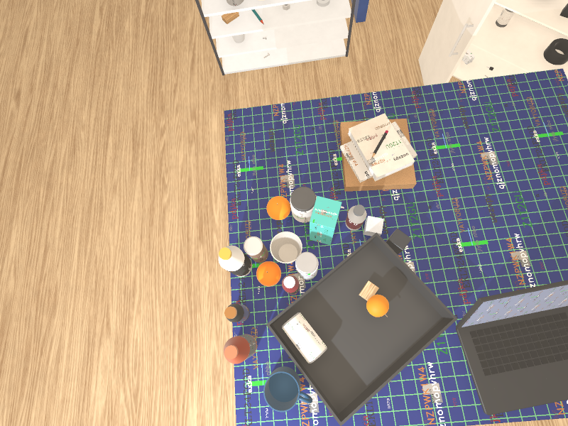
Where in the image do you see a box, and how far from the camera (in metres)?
(324,219), 0.838 metres

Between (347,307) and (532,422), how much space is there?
3.607ft

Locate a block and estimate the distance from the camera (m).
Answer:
(398, 241), 0.937 m

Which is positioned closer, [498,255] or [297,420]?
[297,420]

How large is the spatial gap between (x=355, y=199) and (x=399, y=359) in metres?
0.477

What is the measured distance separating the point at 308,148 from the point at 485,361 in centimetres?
79.8

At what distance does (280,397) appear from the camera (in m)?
0.899

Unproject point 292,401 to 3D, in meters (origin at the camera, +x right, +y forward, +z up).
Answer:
(0.023, 0.866, -0.493)

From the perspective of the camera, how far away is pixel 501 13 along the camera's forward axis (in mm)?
1630

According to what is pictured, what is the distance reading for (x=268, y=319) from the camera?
966mm

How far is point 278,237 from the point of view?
962mm

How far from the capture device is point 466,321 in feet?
2.830

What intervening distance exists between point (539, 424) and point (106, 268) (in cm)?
206.6

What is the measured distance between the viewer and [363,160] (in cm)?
103.1

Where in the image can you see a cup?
[285,247]

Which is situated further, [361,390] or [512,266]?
[512,266]

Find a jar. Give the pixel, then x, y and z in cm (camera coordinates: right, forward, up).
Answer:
(302, 204), at (5.3, 93.5, 2.5)

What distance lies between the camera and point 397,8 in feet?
6.757

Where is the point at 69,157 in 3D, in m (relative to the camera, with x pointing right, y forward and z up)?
(-1.238, 1.916, 0.318)

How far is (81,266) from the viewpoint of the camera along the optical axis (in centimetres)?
171.3
